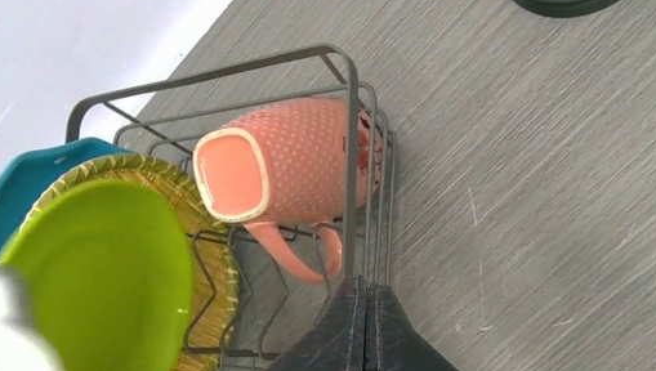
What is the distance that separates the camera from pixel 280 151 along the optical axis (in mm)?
299

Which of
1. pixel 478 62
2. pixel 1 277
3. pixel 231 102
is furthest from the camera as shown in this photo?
pixel 231 102

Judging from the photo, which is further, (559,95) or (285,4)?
(285,4)

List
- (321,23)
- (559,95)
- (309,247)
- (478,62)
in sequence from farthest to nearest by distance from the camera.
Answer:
(321,23) > (309,247) > (478,62) > (559,95)

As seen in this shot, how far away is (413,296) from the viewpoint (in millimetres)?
375

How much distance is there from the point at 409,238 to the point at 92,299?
203 mm

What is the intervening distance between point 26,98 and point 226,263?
0.27m

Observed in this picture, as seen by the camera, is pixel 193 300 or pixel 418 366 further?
pixel 193 300

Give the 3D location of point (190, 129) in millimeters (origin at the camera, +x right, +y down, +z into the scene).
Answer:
(-127, -51, 537)

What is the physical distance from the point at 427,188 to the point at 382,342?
0.981 feet

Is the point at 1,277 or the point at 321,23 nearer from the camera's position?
the point at 1,277

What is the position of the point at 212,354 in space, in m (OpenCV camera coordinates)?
(-0.085, 0.126, 0.412)

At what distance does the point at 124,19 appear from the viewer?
1.764 ft

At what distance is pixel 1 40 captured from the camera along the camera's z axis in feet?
1.64

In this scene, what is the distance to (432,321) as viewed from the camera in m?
0.36

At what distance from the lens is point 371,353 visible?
0.09 meters

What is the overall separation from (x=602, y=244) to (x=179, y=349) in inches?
10.73

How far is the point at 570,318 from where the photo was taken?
31.7 cm

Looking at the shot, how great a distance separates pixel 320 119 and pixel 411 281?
13.1 centimetres

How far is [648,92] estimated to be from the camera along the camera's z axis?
1.063 ft

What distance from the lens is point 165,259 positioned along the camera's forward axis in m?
0.36

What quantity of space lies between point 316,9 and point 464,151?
0.19 metres

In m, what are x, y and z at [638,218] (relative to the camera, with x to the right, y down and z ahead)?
(0.182, 0.019, 0.310)
